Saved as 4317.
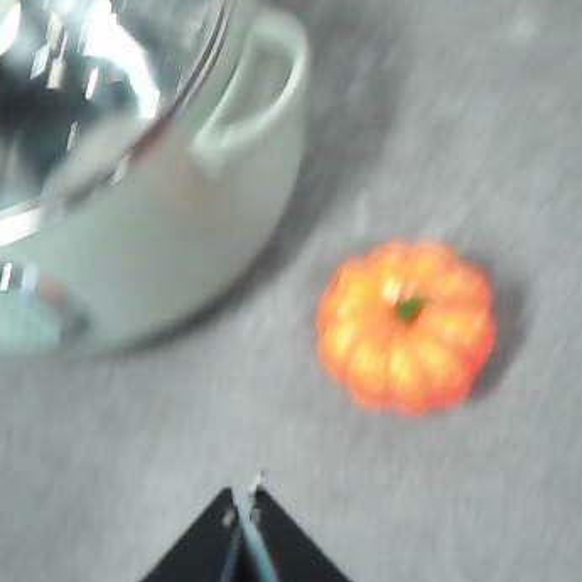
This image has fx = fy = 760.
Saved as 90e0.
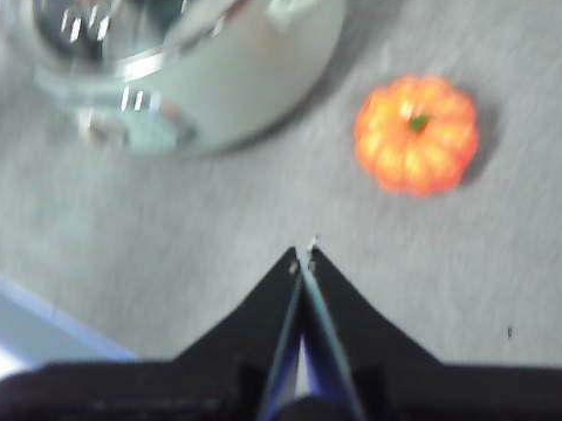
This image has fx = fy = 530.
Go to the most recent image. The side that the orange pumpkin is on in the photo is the right.
